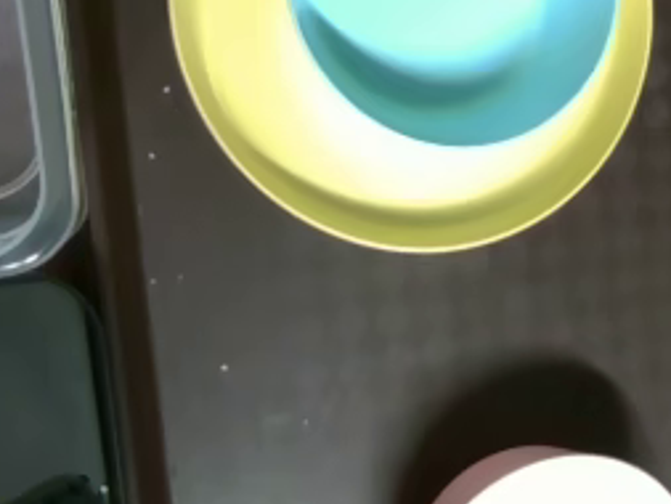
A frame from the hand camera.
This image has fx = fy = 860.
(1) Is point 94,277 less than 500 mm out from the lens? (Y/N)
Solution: Y
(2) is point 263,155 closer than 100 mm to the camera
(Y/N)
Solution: N
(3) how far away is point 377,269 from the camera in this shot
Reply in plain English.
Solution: Point 377,269 has a depth from the camera of 345 mm.
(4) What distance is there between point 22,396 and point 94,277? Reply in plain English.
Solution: From point 22,396 to point 94,277 it is 49 mm.
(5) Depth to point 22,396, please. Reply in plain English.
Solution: Looking through the camera, point 22,396 is about 330 mm away.
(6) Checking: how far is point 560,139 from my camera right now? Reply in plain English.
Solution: The photo places point 560,139 at a depth of 343 mm.
